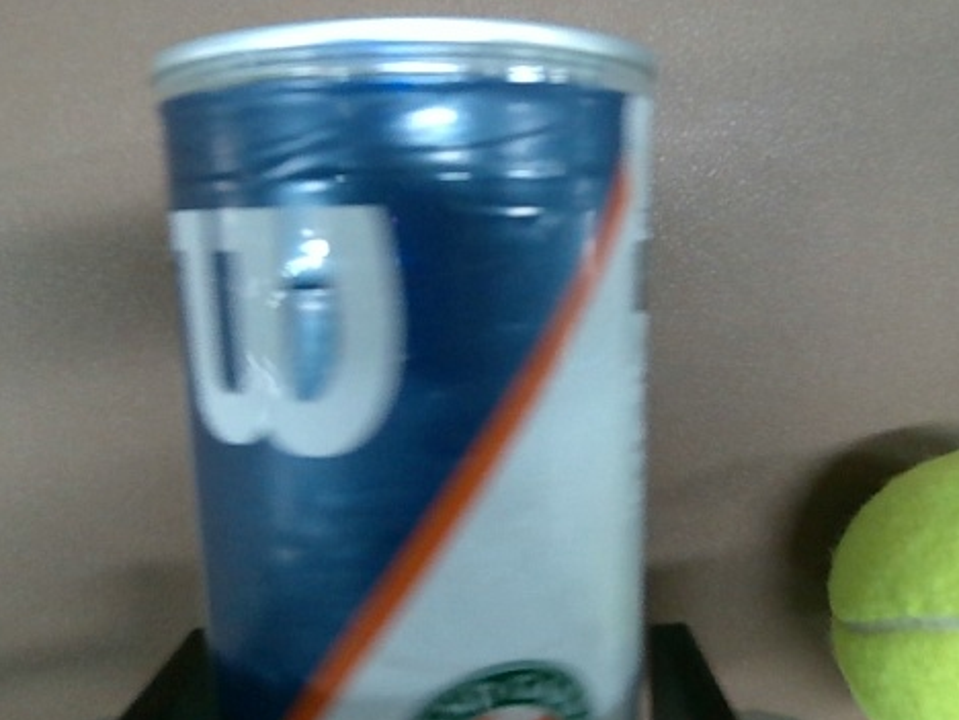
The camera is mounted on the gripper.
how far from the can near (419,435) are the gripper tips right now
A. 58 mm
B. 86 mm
B
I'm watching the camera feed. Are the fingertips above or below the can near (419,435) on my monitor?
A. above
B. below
B
